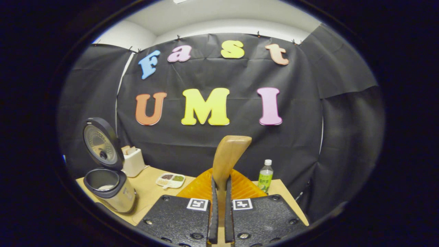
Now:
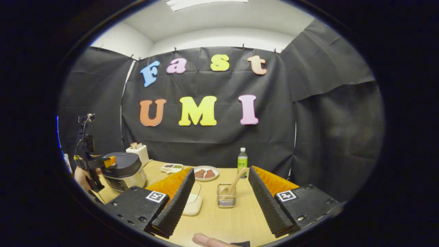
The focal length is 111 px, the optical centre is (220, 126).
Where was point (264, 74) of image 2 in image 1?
[286, 64]
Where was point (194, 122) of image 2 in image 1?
[201, 121]
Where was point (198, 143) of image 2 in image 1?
[205, 148]
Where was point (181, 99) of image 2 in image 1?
[184, 92]
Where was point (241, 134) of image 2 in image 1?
[260, 137]
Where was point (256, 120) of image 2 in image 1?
[279, 120]
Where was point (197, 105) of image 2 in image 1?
[205, 99]
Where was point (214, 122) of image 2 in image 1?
[227, 122]
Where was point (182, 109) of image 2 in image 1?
[186, 105]
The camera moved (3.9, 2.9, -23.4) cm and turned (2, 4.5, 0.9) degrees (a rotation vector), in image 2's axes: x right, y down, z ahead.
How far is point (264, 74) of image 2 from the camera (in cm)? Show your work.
In image 1: (286, 64)
Lens distortion: too large to triangulate
Depth by eye ≈ 100.6 cm
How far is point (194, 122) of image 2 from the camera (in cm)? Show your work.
In image 1: (201, 121)
Lens distortion: small
With the camera's turn undone = (201, 121) rotated by (-2, -4.5, -0.9) degrees = (192, 125)
Disparity in y = 125 − 122 = 3 px, too small to triangulate
Depth by eye ≈ 103.0 cm
